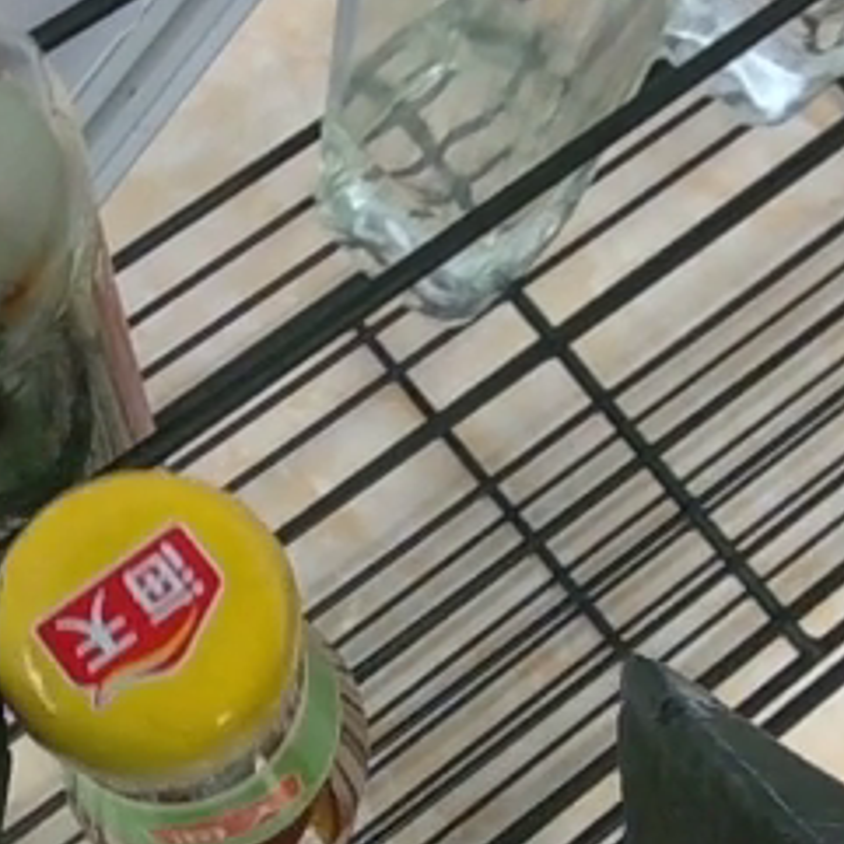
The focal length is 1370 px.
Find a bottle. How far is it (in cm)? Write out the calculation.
Pixel: (159, 653)
Opposite edges: (62, 759), (310, 628)
Span in pixels = √((310 - 62)² + (759 - 628)²) = 280 px
True span ≈ 3.0 cm
Depth = focal length · true span / span in pixels = 1370 · 3.0 / 280 = 14.7 cm
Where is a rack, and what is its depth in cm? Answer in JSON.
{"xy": [726, 450], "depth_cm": 49.2}
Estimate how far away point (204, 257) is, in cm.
50.8
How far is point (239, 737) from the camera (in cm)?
14.5
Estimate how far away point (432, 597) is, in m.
0.478
